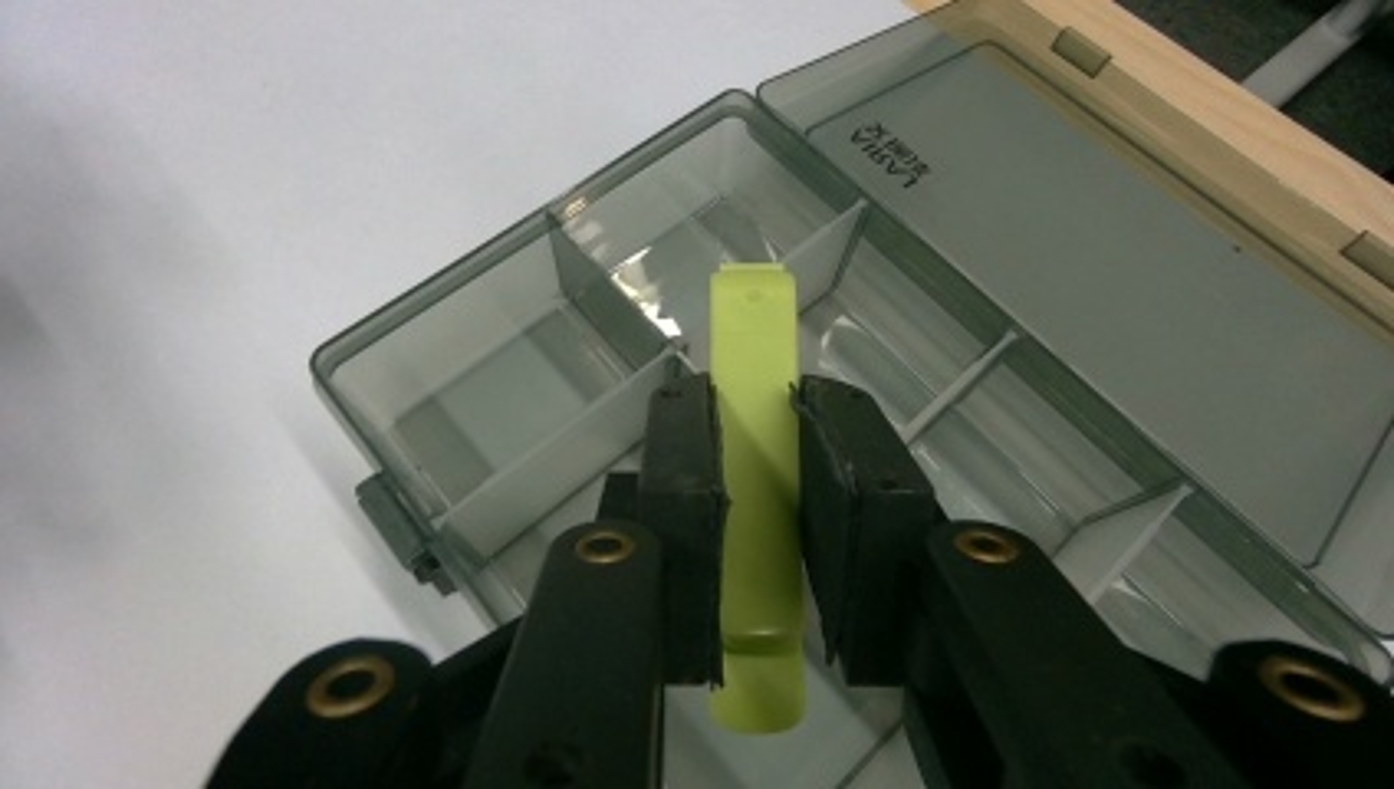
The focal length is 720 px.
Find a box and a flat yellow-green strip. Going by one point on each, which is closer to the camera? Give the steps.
Box: pixel (494, 396), depth ≈ 19.7 cm
Flat yellow-green strip: pixel (757, 353), depth ≈ 10.7 cm
Depths: 10.7 < 19.7
Closer to the camera: flat yellow-green strip
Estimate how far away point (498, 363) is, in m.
0.201
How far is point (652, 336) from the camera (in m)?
0.167
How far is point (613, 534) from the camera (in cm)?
7.2
